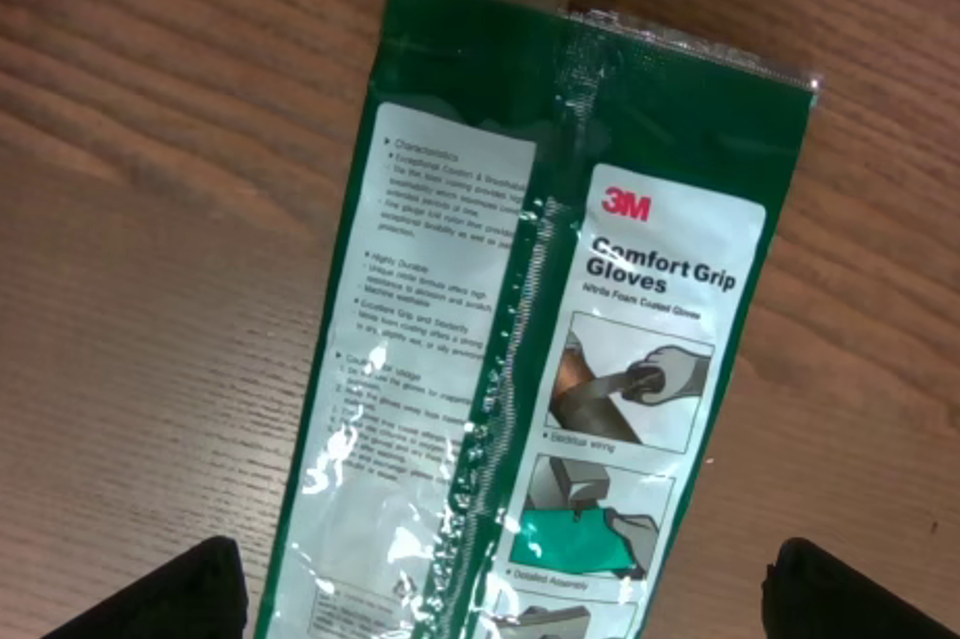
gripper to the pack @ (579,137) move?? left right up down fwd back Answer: 2.4 cm right, 3.5 cm up and 14.7 cm forward from the fingertips.
